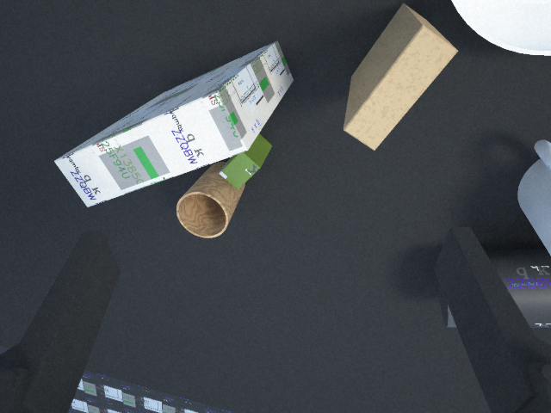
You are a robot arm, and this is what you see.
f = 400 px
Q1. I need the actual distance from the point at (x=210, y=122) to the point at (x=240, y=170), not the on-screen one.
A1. 13.4 cm

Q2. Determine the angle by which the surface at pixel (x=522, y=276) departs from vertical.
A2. 32°

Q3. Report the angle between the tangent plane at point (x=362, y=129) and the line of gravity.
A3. 90°

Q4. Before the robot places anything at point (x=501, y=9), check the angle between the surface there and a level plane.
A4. 40°

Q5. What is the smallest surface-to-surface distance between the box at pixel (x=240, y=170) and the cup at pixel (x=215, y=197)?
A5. 1.0 cm

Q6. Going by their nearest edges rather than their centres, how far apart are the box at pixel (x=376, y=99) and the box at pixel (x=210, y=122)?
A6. 4.9 cm

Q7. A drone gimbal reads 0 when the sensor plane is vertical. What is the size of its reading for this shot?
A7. 57°

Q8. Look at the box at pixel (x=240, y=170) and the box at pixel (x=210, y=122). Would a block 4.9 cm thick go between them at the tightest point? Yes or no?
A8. No

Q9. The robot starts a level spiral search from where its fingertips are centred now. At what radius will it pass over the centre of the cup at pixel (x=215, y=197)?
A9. 14.9 cm

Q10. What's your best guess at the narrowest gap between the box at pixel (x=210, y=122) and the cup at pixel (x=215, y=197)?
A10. 4.4 cm

